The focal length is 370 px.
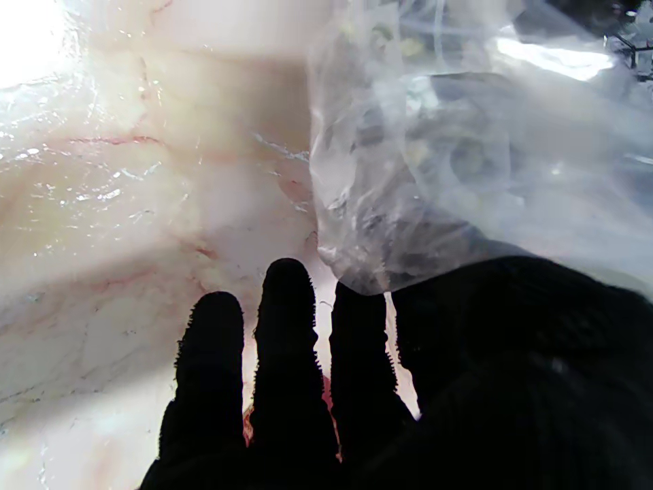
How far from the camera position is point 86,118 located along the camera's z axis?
17.9cm

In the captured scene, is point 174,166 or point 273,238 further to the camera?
point 273,238

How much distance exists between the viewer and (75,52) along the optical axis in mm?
172

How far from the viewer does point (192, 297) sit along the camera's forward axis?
22.8cm

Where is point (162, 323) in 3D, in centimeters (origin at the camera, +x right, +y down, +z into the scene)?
(-9.2, 4.4, 21.9)

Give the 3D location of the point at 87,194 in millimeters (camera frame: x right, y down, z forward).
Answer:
(-112, -24, 185)

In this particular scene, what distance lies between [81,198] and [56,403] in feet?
0.328

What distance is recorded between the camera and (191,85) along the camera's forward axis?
20.6 cm

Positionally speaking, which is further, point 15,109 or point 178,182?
point 178,182

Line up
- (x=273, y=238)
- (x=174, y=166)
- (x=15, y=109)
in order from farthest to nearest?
1. (x=273, y=238)
2. (x=174, y=166)
3. (x=15, y=109)

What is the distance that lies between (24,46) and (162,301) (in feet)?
0.428

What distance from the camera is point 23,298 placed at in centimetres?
17.6

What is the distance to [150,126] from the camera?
0.645ft

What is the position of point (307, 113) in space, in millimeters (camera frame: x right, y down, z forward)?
(-13, -91, 258)

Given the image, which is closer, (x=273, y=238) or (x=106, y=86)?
(x=106, y=86)

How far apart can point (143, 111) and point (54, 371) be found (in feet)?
0.437

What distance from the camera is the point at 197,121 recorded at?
0.211 m

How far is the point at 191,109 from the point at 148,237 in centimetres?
7.3

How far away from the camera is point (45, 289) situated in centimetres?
18.1

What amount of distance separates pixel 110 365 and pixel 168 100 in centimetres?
14.1

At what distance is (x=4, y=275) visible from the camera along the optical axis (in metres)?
0.171

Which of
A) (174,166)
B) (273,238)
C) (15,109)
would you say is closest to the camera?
(15,109)

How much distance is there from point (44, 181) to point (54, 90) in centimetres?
4.0
